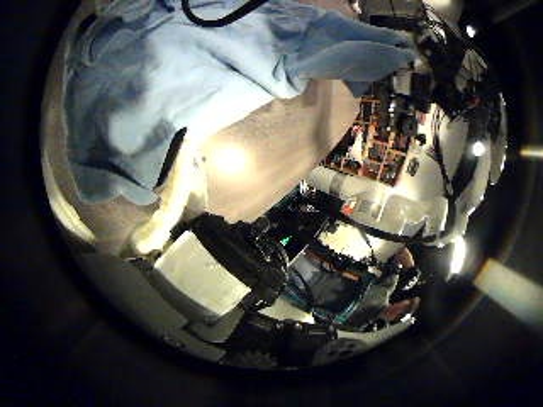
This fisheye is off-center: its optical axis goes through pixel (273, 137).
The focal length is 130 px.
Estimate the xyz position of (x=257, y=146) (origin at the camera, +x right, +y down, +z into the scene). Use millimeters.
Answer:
(-24, 14, 189)

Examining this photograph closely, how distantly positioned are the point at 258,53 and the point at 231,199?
0.201 meters

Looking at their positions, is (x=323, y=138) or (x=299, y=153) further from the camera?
(x=323, y=138)

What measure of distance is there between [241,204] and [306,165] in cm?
19.2

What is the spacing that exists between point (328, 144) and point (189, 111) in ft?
1.328

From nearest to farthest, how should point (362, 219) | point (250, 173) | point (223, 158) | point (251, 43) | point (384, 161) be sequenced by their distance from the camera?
point (251, 43) < point (223, 158) < point (250, 173) < point (362, 219) < point (384, 161)

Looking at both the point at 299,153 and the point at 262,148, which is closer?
the point at 262,148

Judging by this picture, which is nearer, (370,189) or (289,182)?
(289,182)

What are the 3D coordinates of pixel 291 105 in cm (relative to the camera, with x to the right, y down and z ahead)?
(3.1, -5.6, 22.4)

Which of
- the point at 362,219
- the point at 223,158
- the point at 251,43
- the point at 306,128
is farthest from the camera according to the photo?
the point at 362,219

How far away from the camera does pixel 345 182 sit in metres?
0.409

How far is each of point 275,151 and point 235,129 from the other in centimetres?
9.0

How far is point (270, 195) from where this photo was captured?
0.795ft

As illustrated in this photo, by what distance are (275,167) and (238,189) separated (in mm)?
80

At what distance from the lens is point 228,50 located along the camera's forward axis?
108mm

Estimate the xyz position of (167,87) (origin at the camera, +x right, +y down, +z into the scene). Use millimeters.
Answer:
(-92, -43, 86)

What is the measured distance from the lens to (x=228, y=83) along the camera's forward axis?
0.126 m

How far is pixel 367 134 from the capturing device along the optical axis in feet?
6.624

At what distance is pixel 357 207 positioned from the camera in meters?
0.358

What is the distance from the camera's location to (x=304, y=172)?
0.324 metres

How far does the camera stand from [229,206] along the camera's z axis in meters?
0.174

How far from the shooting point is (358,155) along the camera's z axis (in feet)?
4.929

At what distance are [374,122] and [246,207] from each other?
2390 millimetres
